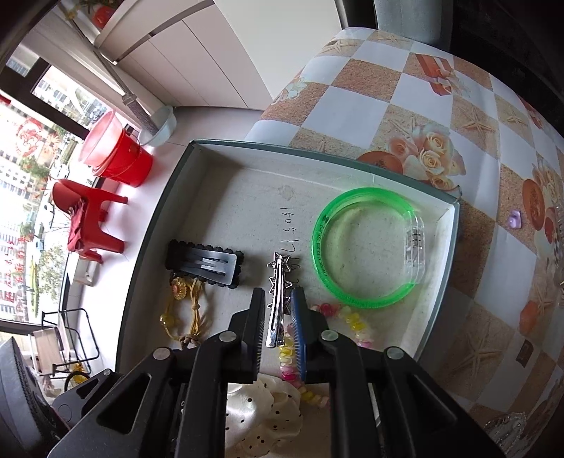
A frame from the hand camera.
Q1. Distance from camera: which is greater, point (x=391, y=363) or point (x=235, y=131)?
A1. Point (x=235, y=131) is deeper.

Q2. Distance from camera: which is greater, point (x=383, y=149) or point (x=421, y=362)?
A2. Point (x=383, y=149) is deeper.

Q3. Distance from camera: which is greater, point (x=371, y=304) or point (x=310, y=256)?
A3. Point (x=310, y=256) is deeper.

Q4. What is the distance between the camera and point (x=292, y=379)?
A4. Looks like 12.1 cm.

